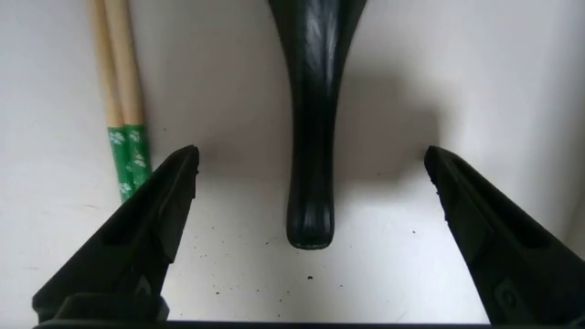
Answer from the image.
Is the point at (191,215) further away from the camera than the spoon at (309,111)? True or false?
True.

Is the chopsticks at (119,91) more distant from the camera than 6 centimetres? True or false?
True.

